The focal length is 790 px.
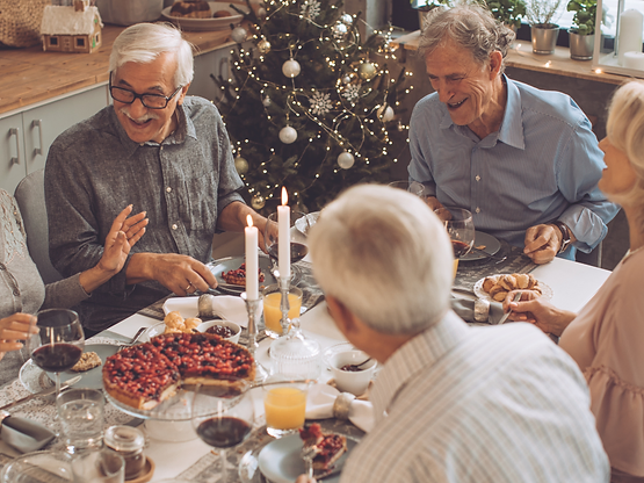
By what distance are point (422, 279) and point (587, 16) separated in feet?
10.3

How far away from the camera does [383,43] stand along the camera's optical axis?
152 inches

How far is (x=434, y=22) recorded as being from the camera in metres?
2.49

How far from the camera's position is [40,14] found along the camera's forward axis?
13.6 ft

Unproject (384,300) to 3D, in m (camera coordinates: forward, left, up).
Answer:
(1.02, -0.08, -0.08)

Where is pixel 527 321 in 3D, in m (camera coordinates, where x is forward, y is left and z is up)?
(1.95, -0.50, -0.19)

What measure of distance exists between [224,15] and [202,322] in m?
3.08

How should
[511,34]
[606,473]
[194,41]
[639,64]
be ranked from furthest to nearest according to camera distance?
[194,41] → [639,64] → [511,34] → [606,473]

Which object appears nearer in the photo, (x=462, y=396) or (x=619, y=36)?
(x=462, y=396)

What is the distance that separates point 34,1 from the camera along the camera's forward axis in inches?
162

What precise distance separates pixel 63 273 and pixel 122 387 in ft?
3.11

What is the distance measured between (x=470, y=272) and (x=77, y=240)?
1.12 m

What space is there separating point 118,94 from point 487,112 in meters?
1.16

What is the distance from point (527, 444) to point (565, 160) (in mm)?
1633

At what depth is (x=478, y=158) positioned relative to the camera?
2.62 meters

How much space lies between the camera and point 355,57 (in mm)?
3673

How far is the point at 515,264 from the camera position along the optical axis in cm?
229

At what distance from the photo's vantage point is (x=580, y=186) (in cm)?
252

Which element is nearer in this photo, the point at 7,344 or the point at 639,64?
the point at 7,344

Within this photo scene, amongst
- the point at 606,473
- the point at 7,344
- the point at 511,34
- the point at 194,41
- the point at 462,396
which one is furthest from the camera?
the point at 194,41

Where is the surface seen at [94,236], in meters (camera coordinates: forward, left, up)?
(2.30, 0.67, 0.02)

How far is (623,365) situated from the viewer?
1580mm
